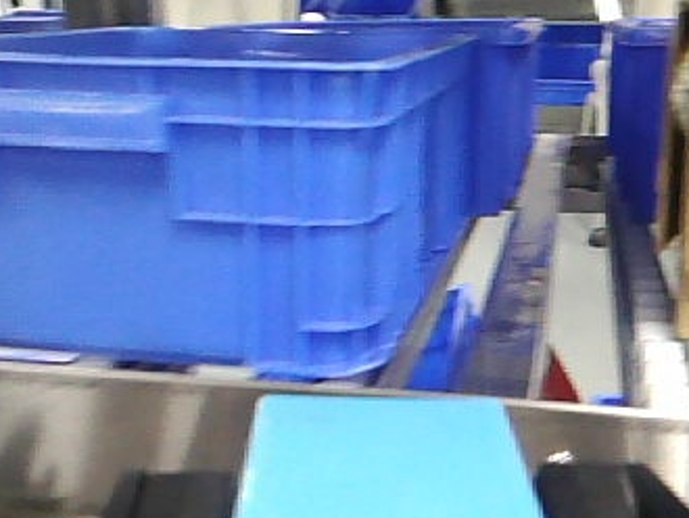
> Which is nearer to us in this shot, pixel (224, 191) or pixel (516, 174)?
pixel (224, 191)
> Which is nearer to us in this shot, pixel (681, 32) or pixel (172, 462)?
pixel (172, 462)
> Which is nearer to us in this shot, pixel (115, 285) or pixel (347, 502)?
pixel (347, 502)
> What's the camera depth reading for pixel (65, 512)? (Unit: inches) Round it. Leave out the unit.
19
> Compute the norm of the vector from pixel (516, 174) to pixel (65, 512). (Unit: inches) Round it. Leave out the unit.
22
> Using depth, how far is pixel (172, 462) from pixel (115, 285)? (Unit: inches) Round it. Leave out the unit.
4
